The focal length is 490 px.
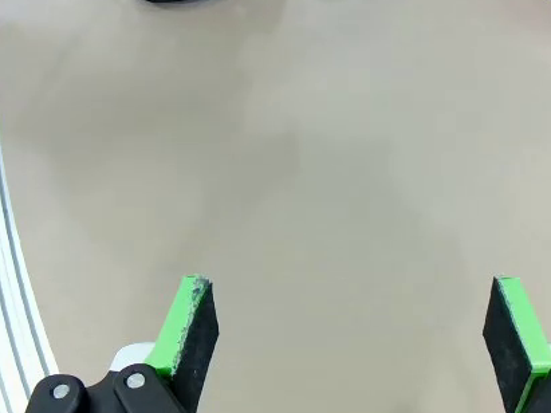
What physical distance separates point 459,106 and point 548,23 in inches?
7.30

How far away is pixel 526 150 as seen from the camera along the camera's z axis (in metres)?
0.35

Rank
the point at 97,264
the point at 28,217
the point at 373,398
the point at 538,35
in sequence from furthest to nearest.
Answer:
the point at 538,35 → the point at 28,217 → the point at 97,264 → the point at 373,398

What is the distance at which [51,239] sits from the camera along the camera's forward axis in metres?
0.35

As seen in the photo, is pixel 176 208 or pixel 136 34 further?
pixel 136 34

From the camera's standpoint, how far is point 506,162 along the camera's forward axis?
0.35 metres

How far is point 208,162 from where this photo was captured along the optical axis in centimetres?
37.2

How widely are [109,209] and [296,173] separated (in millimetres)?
147

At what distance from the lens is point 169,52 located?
0.44 meters

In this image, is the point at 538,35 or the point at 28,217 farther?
the point at 538,35

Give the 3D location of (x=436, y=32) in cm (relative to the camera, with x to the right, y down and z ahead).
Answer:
(15.4, -17.0, 43.1)

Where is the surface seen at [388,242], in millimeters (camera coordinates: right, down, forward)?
(77, 25, 326)

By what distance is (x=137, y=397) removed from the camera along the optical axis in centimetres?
8.9

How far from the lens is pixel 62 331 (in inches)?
12.24

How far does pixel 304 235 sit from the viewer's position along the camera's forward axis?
0.33m

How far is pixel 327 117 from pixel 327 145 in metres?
0.03

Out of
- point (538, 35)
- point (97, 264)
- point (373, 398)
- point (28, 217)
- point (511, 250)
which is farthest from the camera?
point (538, 35)

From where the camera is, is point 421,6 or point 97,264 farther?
point 421,6

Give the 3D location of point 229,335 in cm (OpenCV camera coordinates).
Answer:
(-3.0, 8.3, 30.2)

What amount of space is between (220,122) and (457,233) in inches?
8.14

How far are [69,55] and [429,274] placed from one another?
0.41 metres

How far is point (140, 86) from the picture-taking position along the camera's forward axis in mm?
422

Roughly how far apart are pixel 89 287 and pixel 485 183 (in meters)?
0.30
